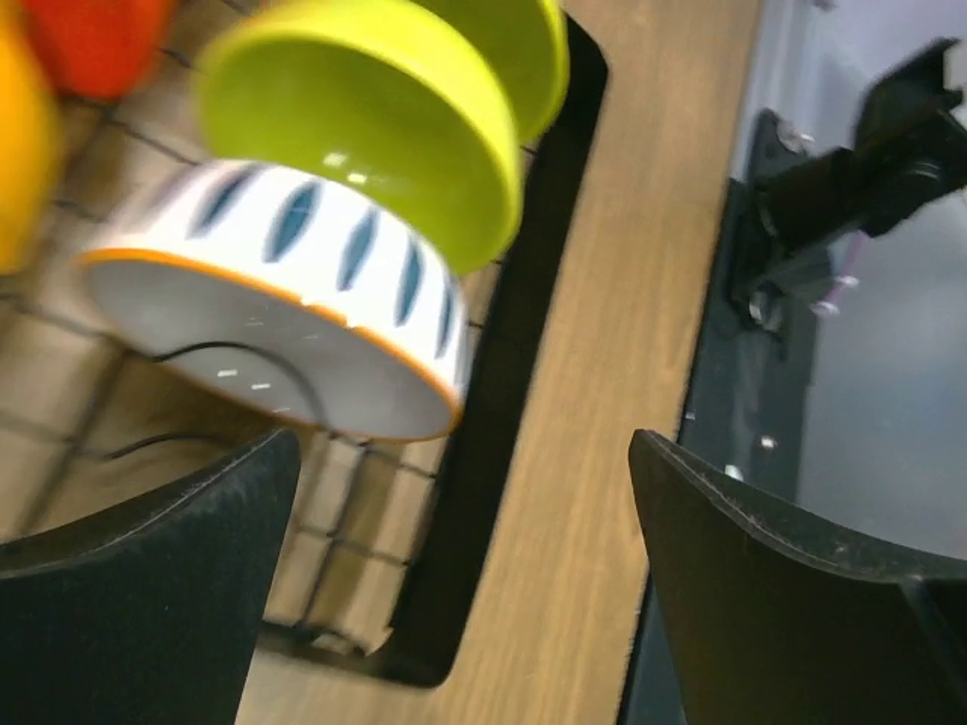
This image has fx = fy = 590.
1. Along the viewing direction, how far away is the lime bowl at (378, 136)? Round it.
0.21 m
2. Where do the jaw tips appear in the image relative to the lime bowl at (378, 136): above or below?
Below
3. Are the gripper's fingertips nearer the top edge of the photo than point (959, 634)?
Yes
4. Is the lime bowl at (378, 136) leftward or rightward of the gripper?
Left
